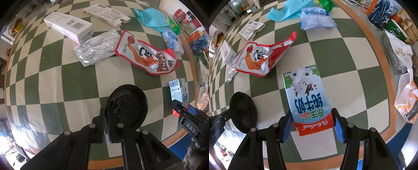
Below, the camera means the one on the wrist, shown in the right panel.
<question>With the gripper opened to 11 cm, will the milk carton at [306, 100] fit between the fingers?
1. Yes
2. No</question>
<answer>1.</answer>
